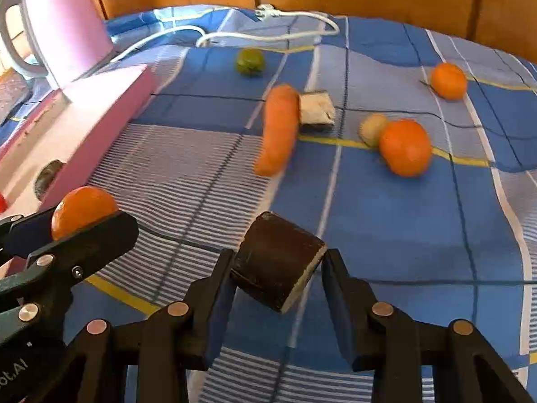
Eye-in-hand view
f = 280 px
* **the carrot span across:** 2.5 cm
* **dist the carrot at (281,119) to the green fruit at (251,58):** 11.9 cm
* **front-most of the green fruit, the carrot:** The carrot
